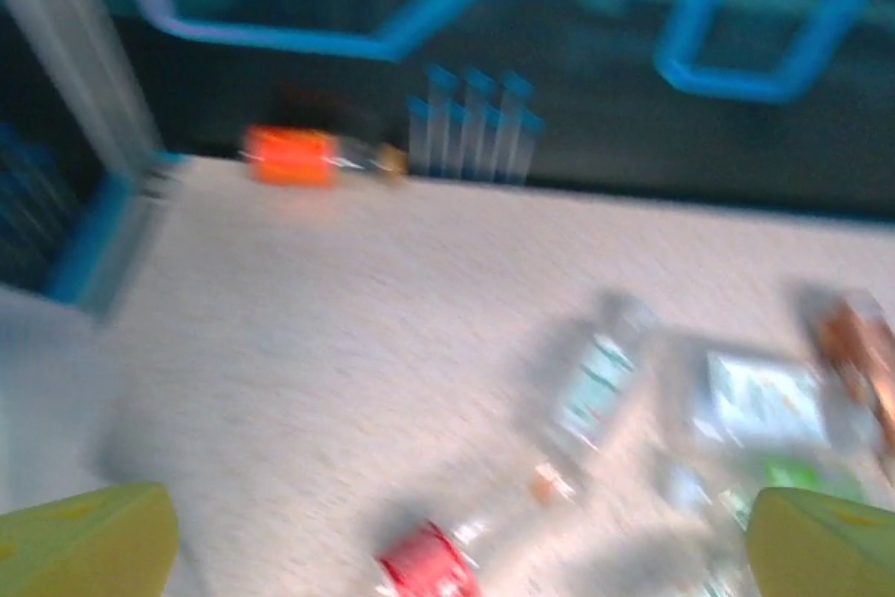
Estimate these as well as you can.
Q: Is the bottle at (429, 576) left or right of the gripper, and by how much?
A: 1.8 cm to the left, approximately.
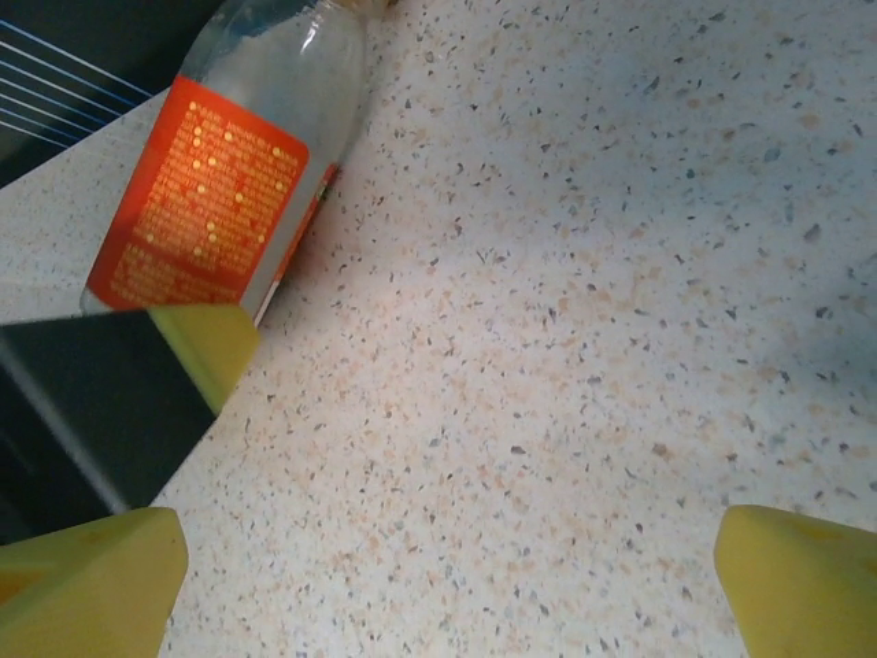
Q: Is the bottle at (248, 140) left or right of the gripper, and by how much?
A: 6.1 cm to the left, approximately.
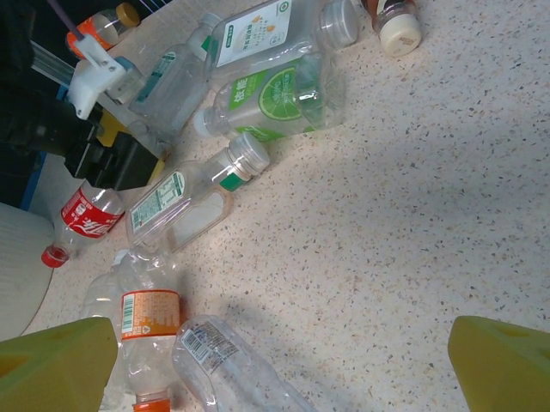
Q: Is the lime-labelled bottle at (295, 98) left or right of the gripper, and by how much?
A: 1.3 cm to the right, approximately.
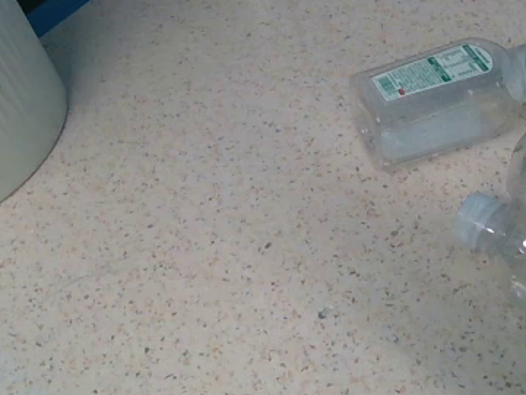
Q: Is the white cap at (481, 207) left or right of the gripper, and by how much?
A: 12.4 cm to the right, approximately.
